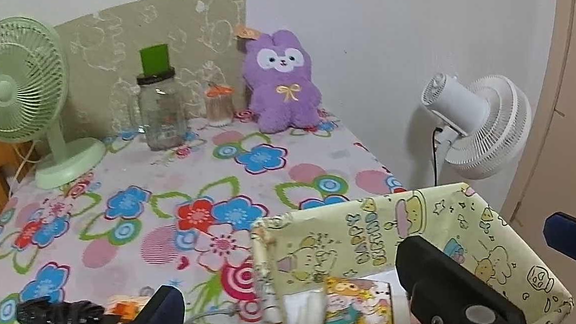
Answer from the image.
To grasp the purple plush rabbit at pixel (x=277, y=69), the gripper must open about 4.6 in.
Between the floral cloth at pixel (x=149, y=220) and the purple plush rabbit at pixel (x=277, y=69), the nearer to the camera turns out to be the floral cloth.
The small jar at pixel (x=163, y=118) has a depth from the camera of 18.7 in.
